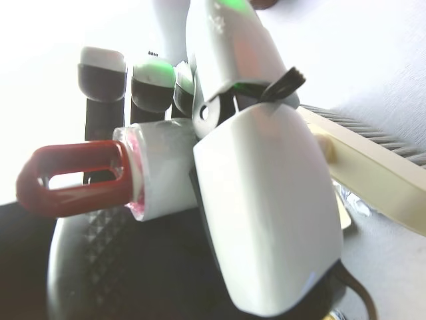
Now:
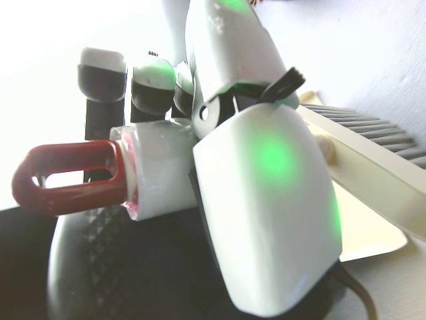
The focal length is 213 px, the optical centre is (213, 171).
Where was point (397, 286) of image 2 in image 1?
[351, 262]
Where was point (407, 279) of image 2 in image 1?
[357, 256]
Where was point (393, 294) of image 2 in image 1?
[348, 268]
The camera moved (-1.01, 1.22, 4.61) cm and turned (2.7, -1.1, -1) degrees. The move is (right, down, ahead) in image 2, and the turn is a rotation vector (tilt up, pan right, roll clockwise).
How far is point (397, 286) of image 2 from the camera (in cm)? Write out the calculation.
Same point in image 1: (351, 262)
Lens distortion: too large to triangulate
Depth by eye ≈ 19.6 cm
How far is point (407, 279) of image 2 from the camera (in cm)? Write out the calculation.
Same point in image 1: (357, 256)
Lens distortion: too large to triangulate
Depth by eye ≈ 18.6 cm
